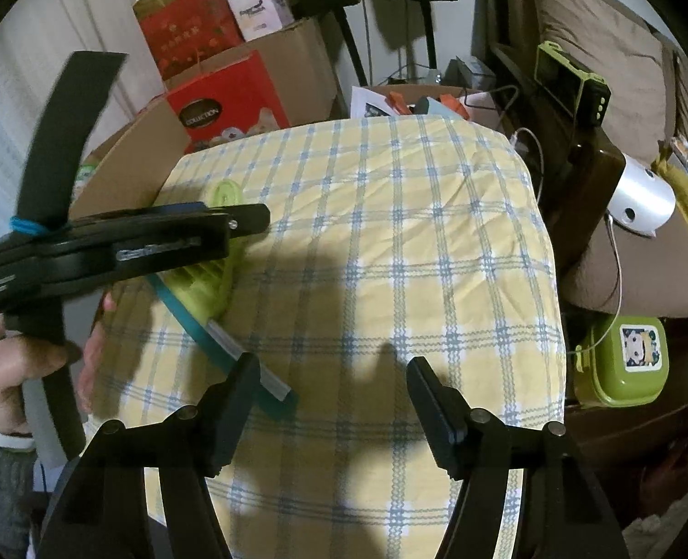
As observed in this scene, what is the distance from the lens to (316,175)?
23.5cm

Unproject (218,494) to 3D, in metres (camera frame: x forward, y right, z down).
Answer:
(0.116, -0.072, 0.126)

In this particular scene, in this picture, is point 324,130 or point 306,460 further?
point 324,130

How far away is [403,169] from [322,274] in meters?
0.11

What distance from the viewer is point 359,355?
14.9 centimetres

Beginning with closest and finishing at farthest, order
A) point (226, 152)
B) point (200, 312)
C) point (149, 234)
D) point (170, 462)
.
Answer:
point (170, 462) < point (149, 234) < point (200, 312) < point (226, 152)

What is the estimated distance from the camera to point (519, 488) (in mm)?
91

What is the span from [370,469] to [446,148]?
0.25 m

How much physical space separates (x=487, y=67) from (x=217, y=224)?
0.89 metres

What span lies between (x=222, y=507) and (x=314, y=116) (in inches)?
29.12

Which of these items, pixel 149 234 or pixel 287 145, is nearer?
pixel 149 234

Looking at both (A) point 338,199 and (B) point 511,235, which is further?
(A) point 338,199

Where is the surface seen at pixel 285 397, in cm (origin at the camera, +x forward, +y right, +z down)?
(13.9, -3.1, 6.4)

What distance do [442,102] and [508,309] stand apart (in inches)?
22.90

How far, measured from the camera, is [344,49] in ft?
2.35

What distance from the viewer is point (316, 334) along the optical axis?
0.528 feet

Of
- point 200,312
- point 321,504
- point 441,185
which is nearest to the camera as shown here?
point 321,504

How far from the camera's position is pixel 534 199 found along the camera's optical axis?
18.8 cm

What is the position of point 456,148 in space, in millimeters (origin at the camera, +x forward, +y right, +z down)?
(219, 102, -117)

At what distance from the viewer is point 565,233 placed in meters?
0.33

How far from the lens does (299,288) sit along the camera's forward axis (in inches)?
7.03

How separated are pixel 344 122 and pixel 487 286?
0.752 ft

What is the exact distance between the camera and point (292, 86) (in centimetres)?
53.4
